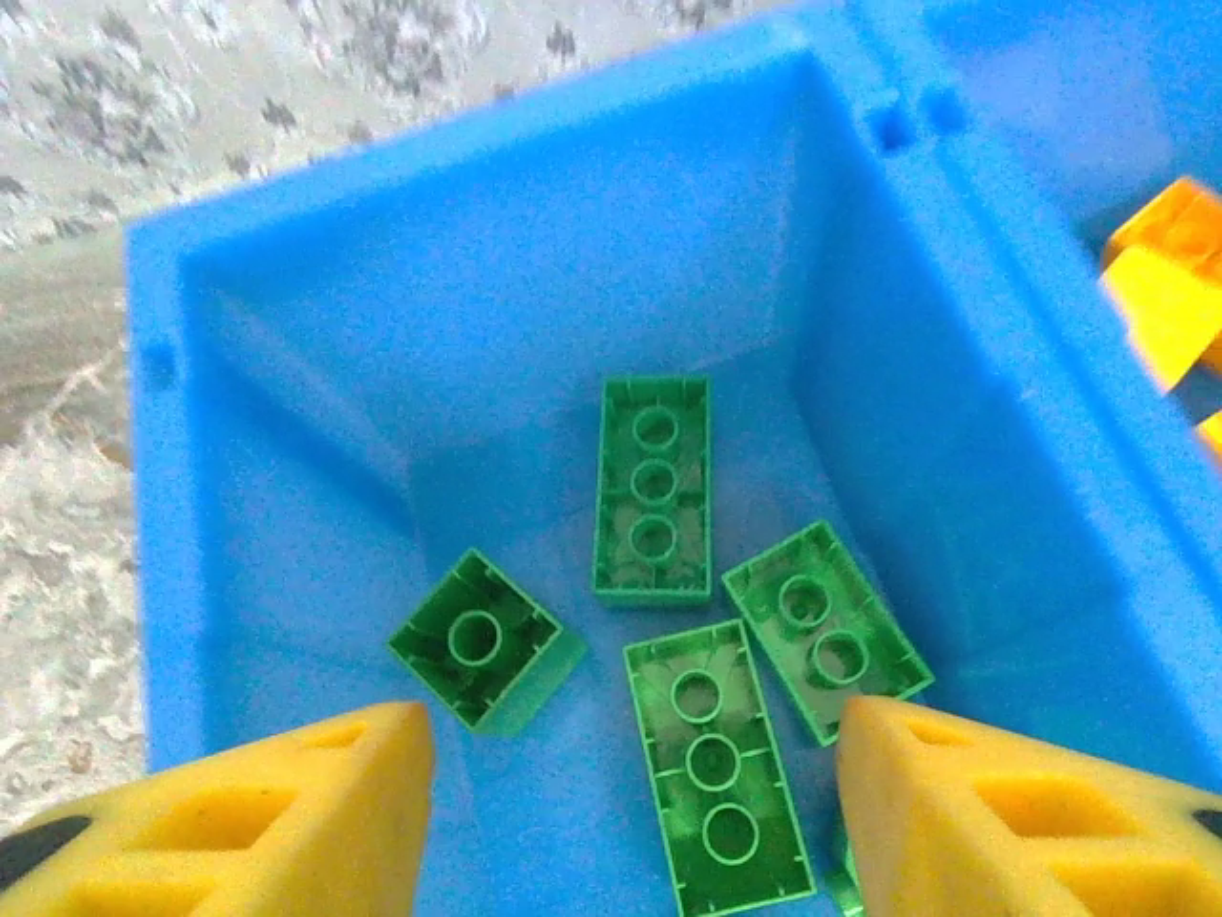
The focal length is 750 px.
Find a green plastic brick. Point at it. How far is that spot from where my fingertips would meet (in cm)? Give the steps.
Where the fingertips would meet: pixel (630, 741), depth ≈ 9.3 cm
Green plastic brick: pixel (732, 839), depth ≈ 17.7 cm
Ahead = object depth - fingertip depth = 17.7 - 9.3 = 8.4 cm
Right of the fingertips ≈ 2.5 cm
Down from the fingertips ≈ 5.5 cm
Straight-line distance = √(ahead² + right² + down²) = √(8.4² + 2.5² + 5.5²) = 10.3 cm
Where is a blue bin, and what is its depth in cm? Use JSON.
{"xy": [774, 205], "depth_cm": 18.1}
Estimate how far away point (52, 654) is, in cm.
23.9
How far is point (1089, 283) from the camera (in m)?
0.120
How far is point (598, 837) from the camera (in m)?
0.198
